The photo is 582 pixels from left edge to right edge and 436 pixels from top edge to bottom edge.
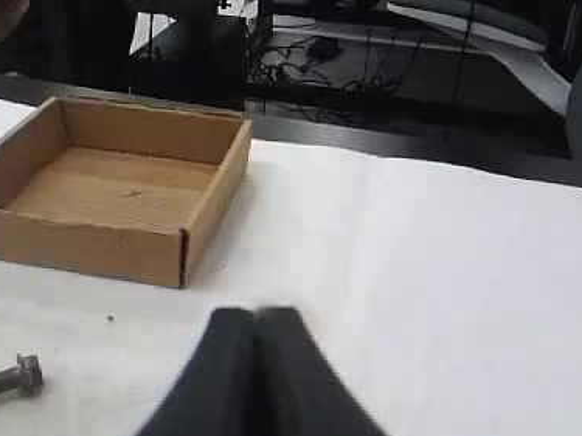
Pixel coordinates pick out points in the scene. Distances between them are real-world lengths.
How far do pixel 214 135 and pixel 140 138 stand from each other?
59 mm

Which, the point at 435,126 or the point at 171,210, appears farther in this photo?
the point at 435,126

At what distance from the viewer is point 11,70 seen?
165.3cm

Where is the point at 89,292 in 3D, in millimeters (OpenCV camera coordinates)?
(-113, 42, 428)

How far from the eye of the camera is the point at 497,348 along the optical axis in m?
0.410

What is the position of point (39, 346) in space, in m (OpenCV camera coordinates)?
(-0.128, 0.065, 0.390)

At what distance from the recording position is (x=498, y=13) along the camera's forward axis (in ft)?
3.928

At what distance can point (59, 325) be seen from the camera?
1.326 feet

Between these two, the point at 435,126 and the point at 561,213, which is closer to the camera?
the point at 561,213

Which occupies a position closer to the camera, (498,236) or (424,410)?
(424,410)

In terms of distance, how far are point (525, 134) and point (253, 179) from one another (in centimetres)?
176.2

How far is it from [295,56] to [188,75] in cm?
101.0

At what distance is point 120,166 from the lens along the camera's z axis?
1.801 feet

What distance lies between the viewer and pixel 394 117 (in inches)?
88.61

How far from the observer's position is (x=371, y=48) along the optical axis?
9.295 feet

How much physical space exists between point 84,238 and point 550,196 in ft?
1.063

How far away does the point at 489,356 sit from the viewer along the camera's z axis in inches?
15.95

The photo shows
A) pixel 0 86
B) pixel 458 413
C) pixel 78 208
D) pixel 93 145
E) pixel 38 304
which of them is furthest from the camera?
pixel 0 86

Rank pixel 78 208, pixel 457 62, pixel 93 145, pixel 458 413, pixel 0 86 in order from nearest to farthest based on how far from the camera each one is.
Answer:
pixel 458 413 → pixel 78 208 → pixel 93 145 → pixel 0 86 → pixel 457 62

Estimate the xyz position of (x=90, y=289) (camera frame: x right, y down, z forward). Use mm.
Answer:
(-113, 40, 431)

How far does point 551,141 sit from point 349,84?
692 millimetres

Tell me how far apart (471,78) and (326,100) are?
557 millimetres

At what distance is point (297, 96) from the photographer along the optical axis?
2.283 metres
